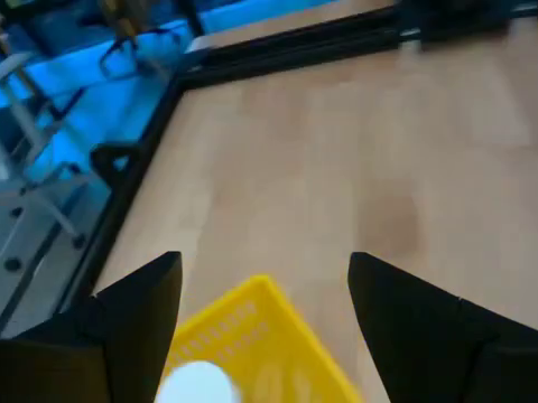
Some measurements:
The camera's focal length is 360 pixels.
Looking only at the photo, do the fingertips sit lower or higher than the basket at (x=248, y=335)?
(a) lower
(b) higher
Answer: b
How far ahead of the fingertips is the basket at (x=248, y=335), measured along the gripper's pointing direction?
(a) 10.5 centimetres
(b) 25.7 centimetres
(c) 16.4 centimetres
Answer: a
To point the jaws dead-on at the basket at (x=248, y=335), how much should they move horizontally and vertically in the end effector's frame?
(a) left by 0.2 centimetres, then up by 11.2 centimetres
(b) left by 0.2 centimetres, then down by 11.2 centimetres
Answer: b
